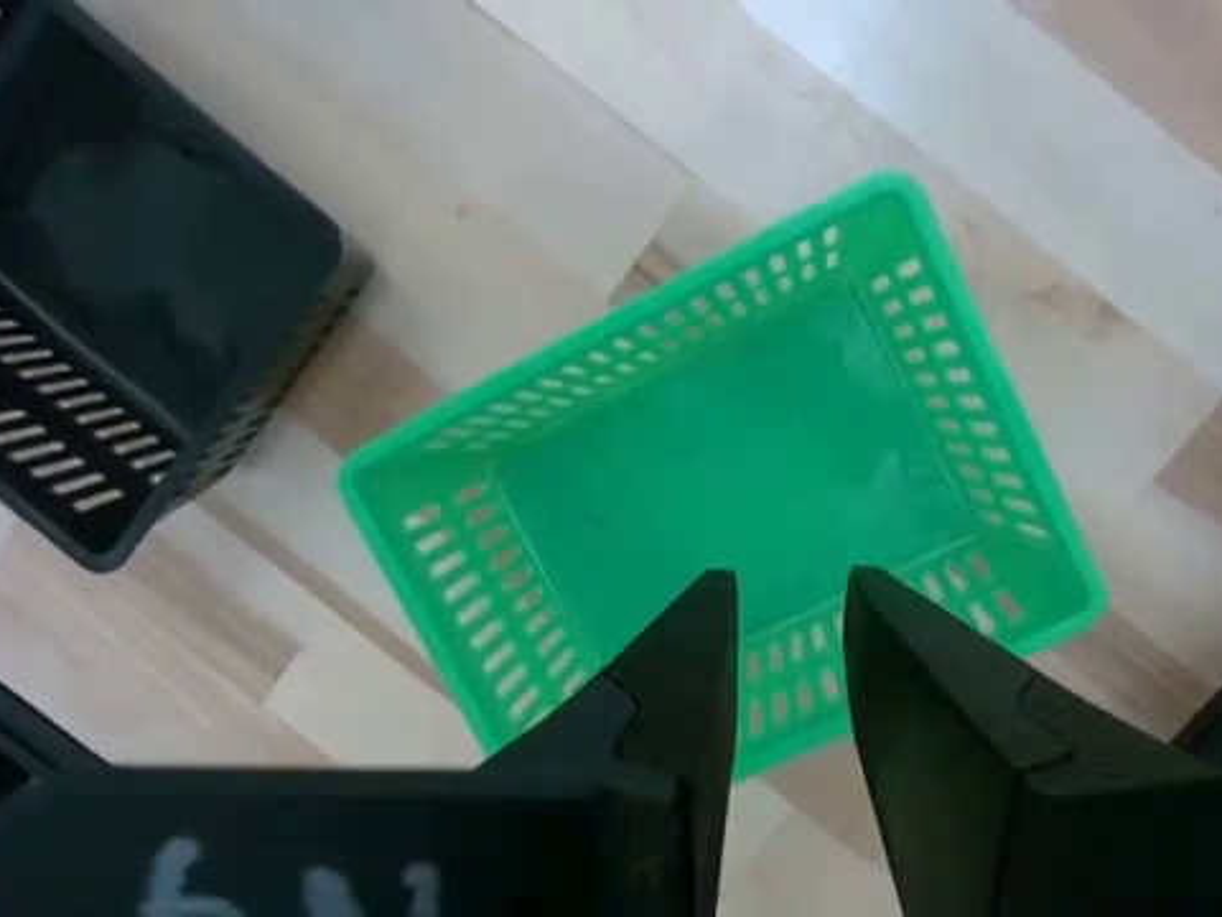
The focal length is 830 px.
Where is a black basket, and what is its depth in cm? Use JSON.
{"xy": [126, 281], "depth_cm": 26.1}
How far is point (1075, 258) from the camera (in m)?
0.235
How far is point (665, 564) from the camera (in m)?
0.258
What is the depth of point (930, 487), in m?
0.248
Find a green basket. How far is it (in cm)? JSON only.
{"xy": [765, 431], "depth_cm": 25.0}
